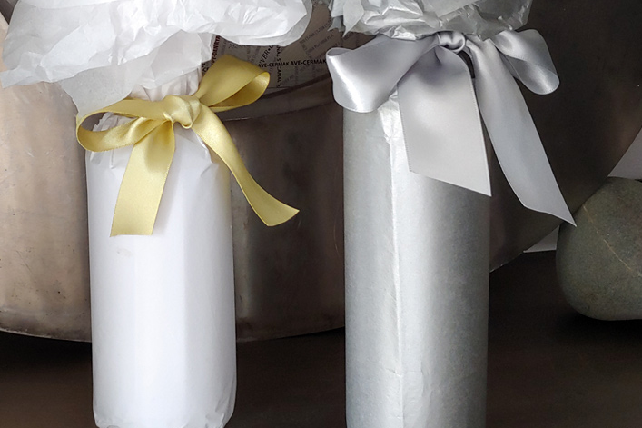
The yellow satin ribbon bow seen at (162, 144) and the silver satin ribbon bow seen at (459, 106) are 16.4 centimeters apart.
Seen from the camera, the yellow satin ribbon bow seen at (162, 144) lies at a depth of 73.8 centimeters.
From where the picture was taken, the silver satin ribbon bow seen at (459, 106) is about 70.1 centimeters away.
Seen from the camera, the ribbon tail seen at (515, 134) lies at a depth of 72.6 centimeters.
